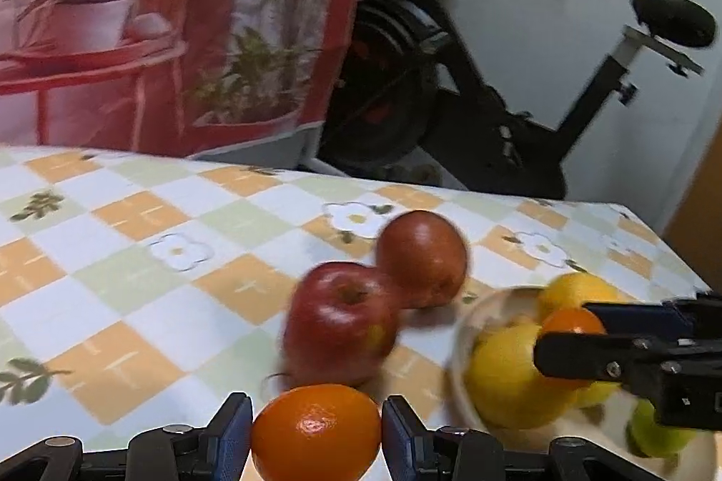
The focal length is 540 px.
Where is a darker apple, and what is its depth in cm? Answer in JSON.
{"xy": [422, 259], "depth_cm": 32.2}
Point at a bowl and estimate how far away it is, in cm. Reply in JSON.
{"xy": [688, 462], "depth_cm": 26.0}
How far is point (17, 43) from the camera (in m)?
0.635
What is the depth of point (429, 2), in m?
1.178
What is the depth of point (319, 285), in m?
0.263
